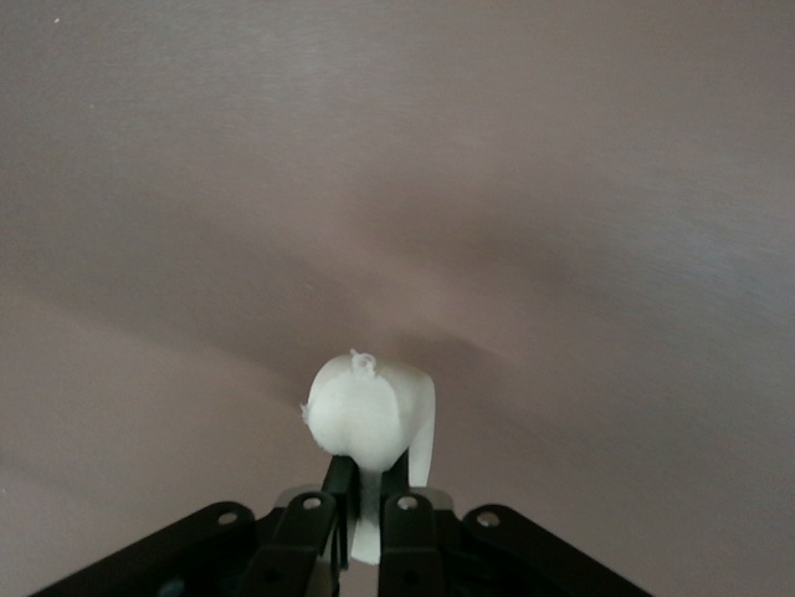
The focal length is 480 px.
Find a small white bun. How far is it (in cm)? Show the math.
Location: (368, 411)
Edge pixels: (354, 558), (373, 355)
Size in pixels = sqrt((373 - 354)**2 + (558 - 355)**2) = 204 px
True size ~ 6.5 cm
Distance from the camera = focal length * true size / size in pixels = 480 * 6.5 / 204 = 15.3 cm
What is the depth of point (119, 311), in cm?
20.4
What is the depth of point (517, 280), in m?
0.184
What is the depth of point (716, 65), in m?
0.156
